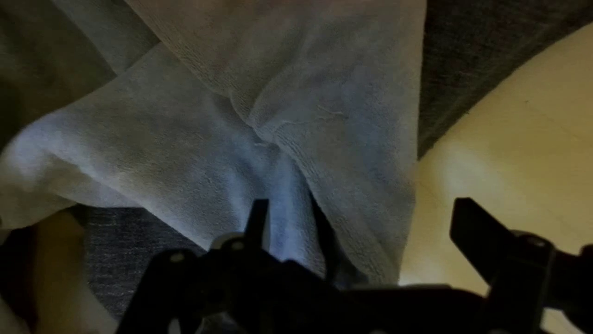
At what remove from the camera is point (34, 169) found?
33.2 centimetres

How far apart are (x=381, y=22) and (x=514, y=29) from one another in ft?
0.441

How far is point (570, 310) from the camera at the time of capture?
0.374 ft

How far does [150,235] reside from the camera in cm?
40.5

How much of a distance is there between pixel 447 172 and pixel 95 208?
45.4 centimetres

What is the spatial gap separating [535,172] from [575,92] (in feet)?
0.354

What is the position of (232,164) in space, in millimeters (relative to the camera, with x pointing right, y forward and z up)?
(-67, 339, 4)

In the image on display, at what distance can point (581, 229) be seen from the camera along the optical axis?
378 mm

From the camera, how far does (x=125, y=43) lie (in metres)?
0.322

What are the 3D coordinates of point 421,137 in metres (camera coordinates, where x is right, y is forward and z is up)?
(0.132, 0.366, 0.034)

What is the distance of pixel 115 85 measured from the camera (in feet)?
1.097

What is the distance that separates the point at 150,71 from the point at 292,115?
0.507ft

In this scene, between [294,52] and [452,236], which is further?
[294,52]

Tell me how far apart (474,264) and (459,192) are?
33.9 centimetres

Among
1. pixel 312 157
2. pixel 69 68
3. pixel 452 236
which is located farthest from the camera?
pixel 69 68

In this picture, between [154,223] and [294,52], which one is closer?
[294,52]

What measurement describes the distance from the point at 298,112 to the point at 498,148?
29.7 centimetres

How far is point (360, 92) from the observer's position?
28.3cm

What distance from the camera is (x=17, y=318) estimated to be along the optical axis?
1.566 ft

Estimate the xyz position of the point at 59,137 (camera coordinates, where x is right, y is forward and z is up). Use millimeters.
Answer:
(-216, 308, 28)

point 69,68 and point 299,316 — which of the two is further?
point 69,68

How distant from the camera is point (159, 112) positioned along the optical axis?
13.40 inches

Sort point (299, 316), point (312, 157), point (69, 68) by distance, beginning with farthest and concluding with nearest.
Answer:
point (69, 68)
point (312, 157)
point (299, 316)
